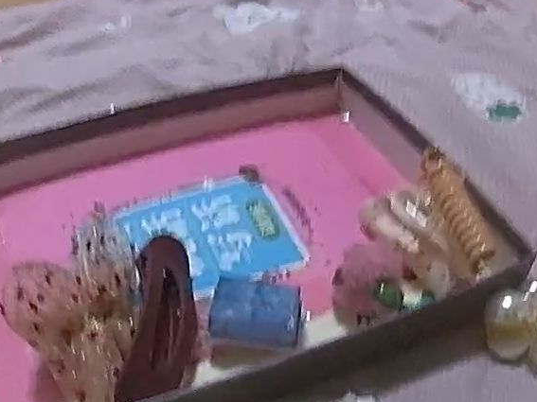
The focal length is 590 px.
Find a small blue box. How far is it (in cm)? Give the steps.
Pixel: (249, 311)
Endpoints: (209, 308), (301, 318)
Apparent size = sqrt((301 - 209)**2 + (318 - 308)**2) = 93 px
True size ~ 4.3 cm
Distance from the camera = focal length * true size / apparent size = 590 * 4.3 / 93 = 27.3 cm
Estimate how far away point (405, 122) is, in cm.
38.0
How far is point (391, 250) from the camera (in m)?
0.300
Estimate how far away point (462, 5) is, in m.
0.578
